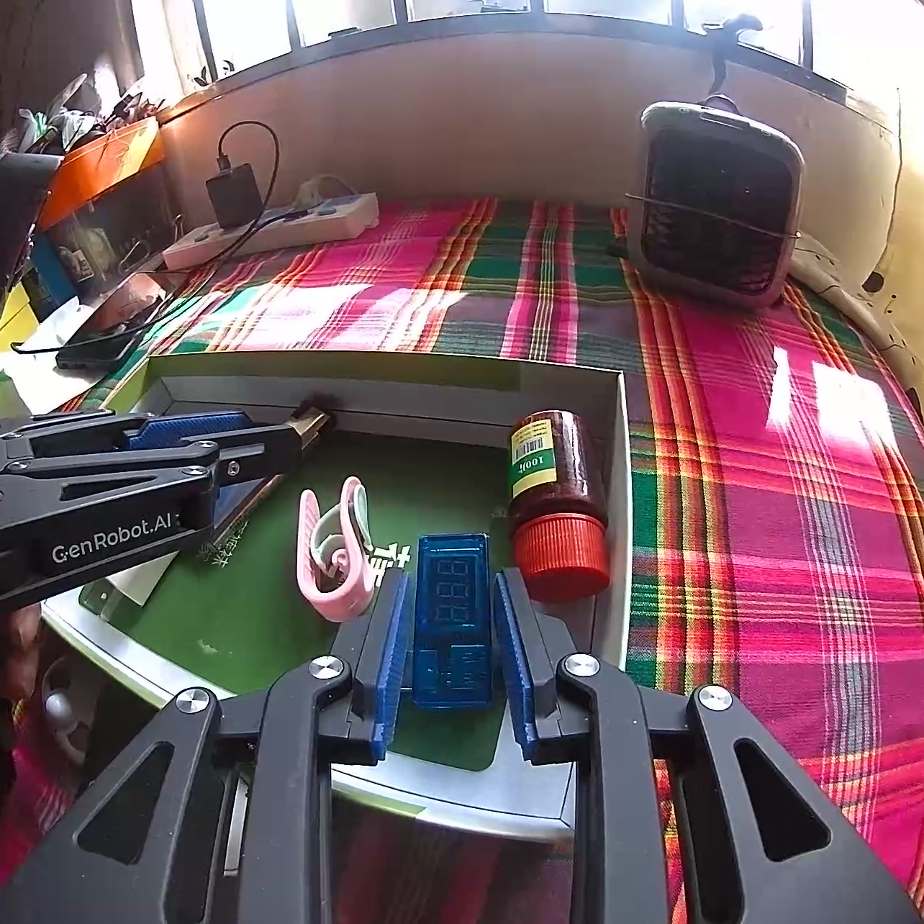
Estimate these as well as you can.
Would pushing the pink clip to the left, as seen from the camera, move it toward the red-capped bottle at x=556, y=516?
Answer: no
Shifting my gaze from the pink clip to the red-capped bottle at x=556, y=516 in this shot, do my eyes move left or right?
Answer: right
